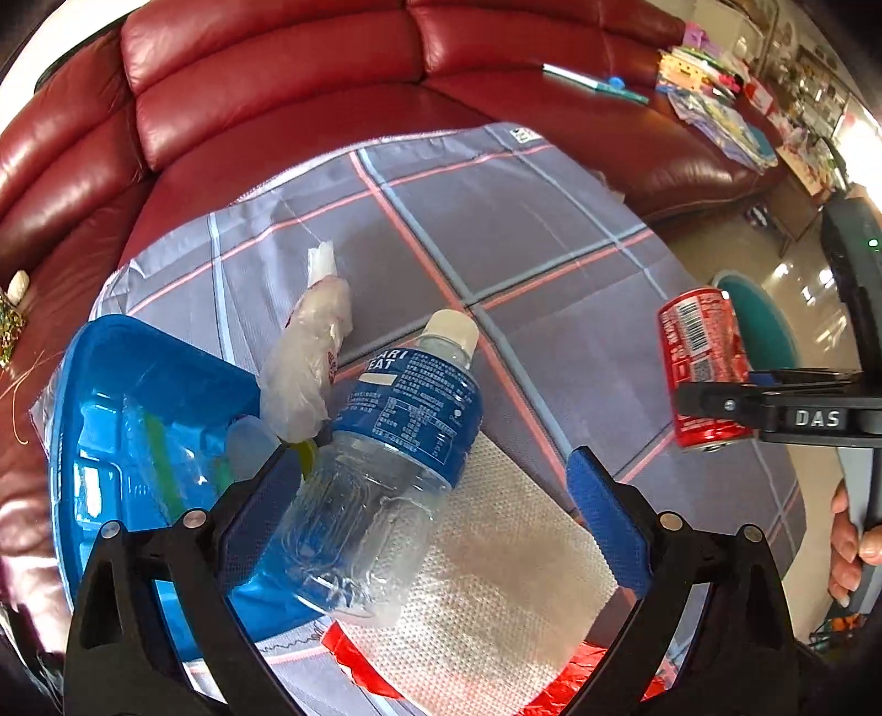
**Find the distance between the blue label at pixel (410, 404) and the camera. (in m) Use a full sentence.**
The blue label at pixel (410, 404) appears at a camera distance of 0.135 m.

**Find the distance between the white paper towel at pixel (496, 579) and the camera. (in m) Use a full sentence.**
The white paper towel at pixel (496, 579) appears at a camera distance of 0.142 m.

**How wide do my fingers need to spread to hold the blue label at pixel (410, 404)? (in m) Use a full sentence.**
The span of the blue label at pixel (410, 404) from edge to edge is 0.057 m.

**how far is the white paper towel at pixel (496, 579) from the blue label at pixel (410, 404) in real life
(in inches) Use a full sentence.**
The Euclidean distance from the blue label at pixel (410, 404) to the white paper towel at pixel (496, 579) measures 4.0 in.

